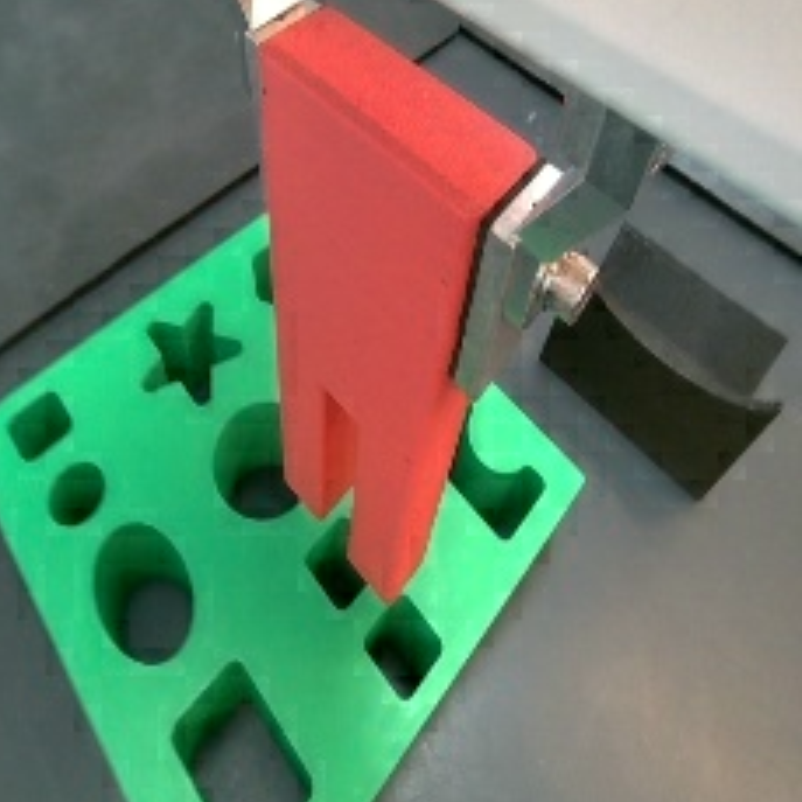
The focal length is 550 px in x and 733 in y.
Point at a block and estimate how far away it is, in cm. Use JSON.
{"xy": [383, 183], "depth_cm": 11.7}
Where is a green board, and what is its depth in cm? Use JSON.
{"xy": [141, 460], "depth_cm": 27.4}
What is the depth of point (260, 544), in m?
0.258
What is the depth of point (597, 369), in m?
0.354
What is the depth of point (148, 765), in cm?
21.2
